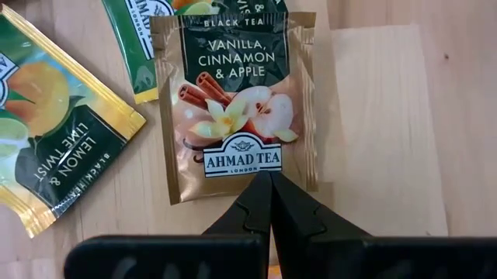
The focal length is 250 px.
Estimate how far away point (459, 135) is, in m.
0.089
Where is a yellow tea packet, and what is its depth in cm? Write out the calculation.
Pixel: (234, 57)
Edge pixels: (160, 110), (312, 102)
Apparent span = sqrt((312 - 160)^2 + (110 - 102)^2) = 152 px
Real span: about 5.1 cm
Distance from the camera = focal length * real span / apparent span = 250 * 5.1 / 152 = 8.4 cm
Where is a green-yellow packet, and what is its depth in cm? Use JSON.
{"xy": [70, 125], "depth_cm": 8.5}
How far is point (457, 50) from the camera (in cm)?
8.9
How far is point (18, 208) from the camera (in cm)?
8.5
